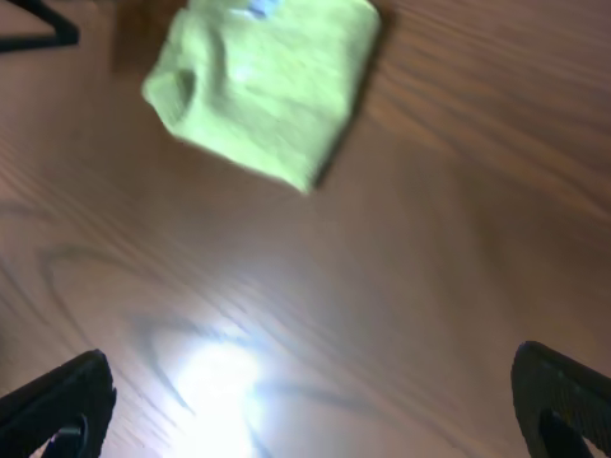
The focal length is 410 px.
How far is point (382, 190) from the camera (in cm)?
29.4
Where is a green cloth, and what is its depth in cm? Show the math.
Position in the image: (252, 82)
Opposite edges: (172, 25), (353, 105)
Size in pixels = sqrt((353 - 172)^2 + (105 - 25)^2) = 198 px
True size ≈ 15.1 cm
Distance from the camera = focal length * true size / size in pixels = 410 * 15.1 / 198 = 31.3 cm
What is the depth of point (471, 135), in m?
0.286
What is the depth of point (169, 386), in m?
0.308
